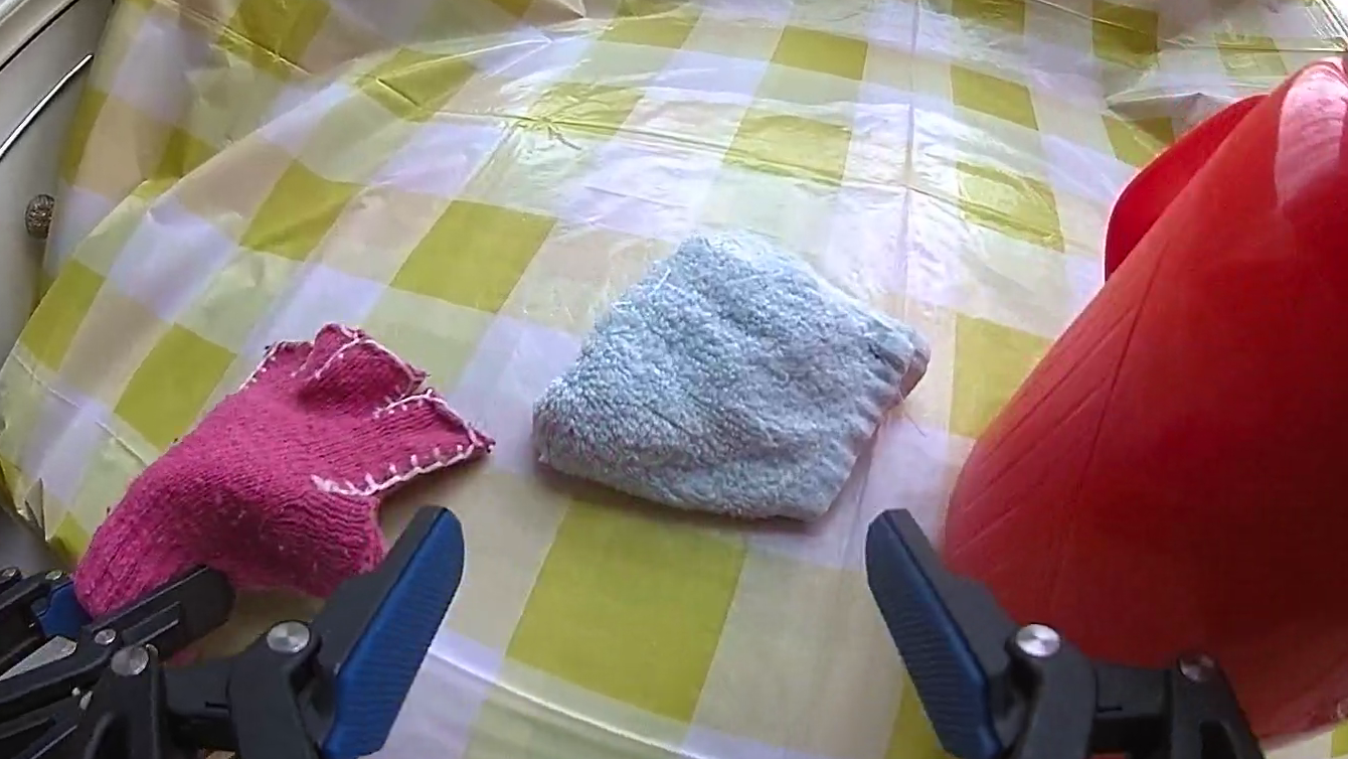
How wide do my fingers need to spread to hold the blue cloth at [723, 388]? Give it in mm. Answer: About 90 millimeters.
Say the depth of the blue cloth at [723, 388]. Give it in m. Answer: About 0.175 meters.
